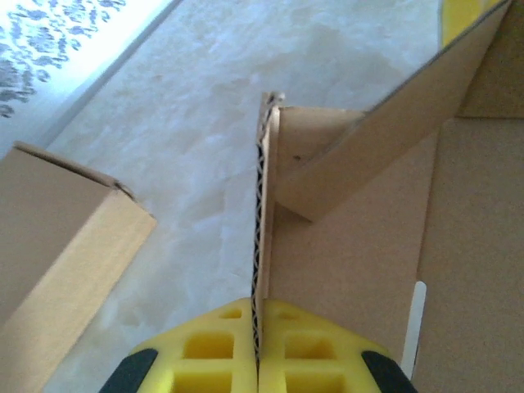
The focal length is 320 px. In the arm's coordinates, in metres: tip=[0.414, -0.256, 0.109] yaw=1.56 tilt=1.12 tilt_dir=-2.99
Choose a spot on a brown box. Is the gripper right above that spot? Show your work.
Brown box: pixel (57, 246)
Spot straight below the gripper: (312, 368)
Error right in the image ≈ -0.144 m
Error up in the image ≈ 0.065 m
Image right, in the arm's axes = (cos(yaw), sin(yaw)) = (cos(1.56), sin(1.56)) = (0.011, 1.000)
Image up, in the arm's axes = (-sin(yaw), cos(yaw)) = (-1.000, 0.011)
Move = error right · image right + error up · image up = -0.144 · (0.011, 1.000) + 0.065 · (-1.000, 0.011) = (-0.067, -0.143) m
New position = tip + move = (0.414, -0.256) + (-0.067, -0.143) = (0.347, -0.399) m
Length of the move = √((-0.067)² + (-0.143)²) = 0.158 m
Lined up (within 0.02 m)? 0.158 ≥ 0.02, so no
